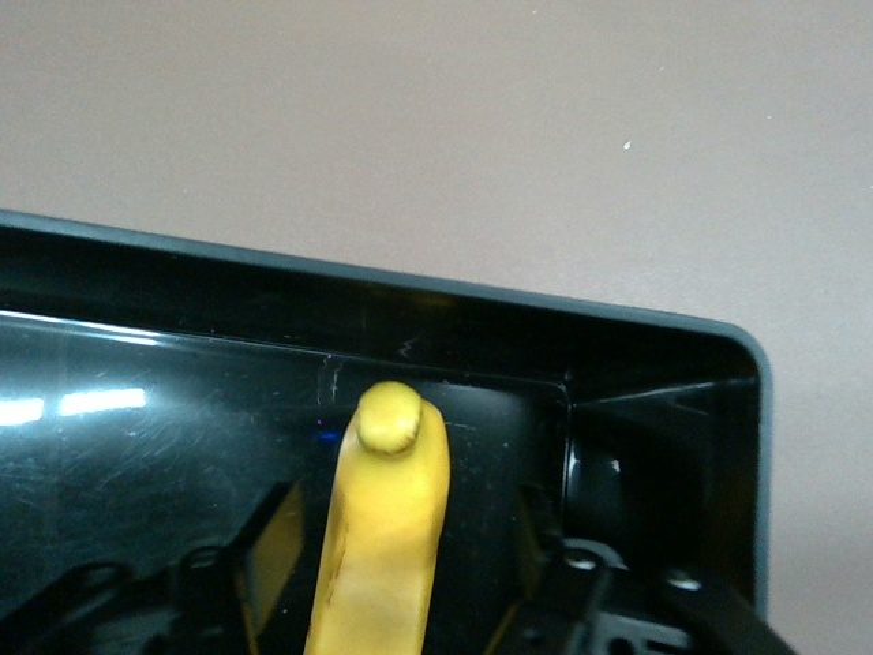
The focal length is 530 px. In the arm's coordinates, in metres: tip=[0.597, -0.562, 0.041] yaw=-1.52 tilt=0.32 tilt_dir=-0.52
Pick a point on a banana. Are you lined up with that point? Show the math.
Banana: at (389, 519)
Where the gripper would land: (407, 533)
Gap right in the image ≈ -0.007 m
Gap up in the image ≈ 0.006 m
Image right, in the arm's axes = (cos(yaw), sin(yaw)) = (cos(-1.52), sin(-1.52)) = (0.051, -0.999)
Image up, in the arm's axes = (-sin(yaw), cos(yaw)) = (0.999, 0.051)
Move = gap right · image right + gap up · image up = -0.007 · (0.051, -0.999) + 0.006 · (0.999, 0.051) = (0.006, 0.007) m
Goal = tip + move = (0.597, -0.562) + (0.006, 0.007) = (0.603, -0.555) m
Distance to move = √(0.006² + 0.007²) = 0.009 m
Lined up (within 0.02 m)? 0.009 < 0.02, so yes
